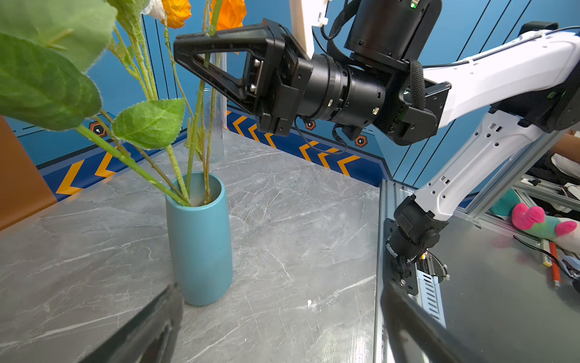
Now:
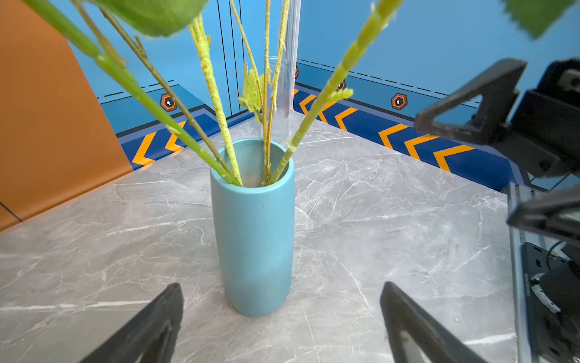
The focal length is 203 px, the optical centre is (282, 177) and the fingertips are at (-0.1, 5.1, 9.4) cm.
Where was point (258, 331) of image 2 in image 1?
[208, 315]
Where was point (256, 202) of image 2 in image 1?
[201, 216]
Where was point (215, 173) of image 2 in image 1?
[170, 199]
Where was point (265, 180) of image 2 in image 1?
[207, 199]
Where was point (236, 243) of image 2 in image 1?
[188, 246]
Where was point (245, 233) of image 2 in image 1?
[194, 238]
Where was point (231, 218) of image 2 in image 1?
[184, 229]
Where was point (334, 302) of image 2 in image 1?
[266, 282]
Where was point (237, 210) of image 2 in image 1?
[188, 224]
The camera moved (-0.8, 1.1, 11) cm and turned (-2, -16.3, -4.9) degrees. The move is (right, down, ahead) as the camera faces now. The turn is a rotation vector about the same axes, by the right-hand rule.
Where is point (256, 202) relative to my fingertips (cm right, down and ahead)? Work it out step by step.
In image 1: (201, 216)
Lens distortion: small
Corrected for the turn = (201, 216) rotated by (2, 16.3, 4.9) degrees = (260, 202)
Disparity in x = 260 - 256 = 4 px, too small to triangulate
Depth by eye ≈ 15.3 cm
Right of the camera ≈ -2.0 cm
Down from the camera ≈ 1.7 cm
From the fingertips = (right, down, depth) - fingertips = (-2.0, 1.7, 15.3) - (-0.1, 5.1, 9.4) = (-1.9, -3.4, 5.9) cm
Between the fingers? no
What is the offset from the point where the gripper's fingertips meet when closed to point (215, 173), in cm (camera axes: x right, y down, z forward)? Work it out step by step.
In image 1: (170, 199)
Lens distortion: small
Corrected for the turn = (170, 199) rotated by (2, 16.3, 4.9) degrees = (236, 184)
Disparity in x = 236 - 215 = 21 px
Pixels from centre = 236 - 282 = -46 px
Depth = (focal length * move right - pixels from centre * move ahead) / disparity = (203 * (-0.8) - (-46) * 11) / 21 = (-162.4 - (-506)) / 21 = 343.6 / 21 = 16.4 cm
Right of the camera = (x - centre x) * depth / focal length = (215 - 282) * 16.4 / 203 = -5.4 cm
Down from the camera = (y - centre y) * depth / focal length = (173 - 177) * 16.4 / 203 = -0.3 cm
From the fingertips = (right, down, depth) - fingertips = (-5.4, -0.3, 16.4) - (-0.1, 5.1, 9.4) = (-5.3, -5.4, 7.0) cm
Between the fingers? no
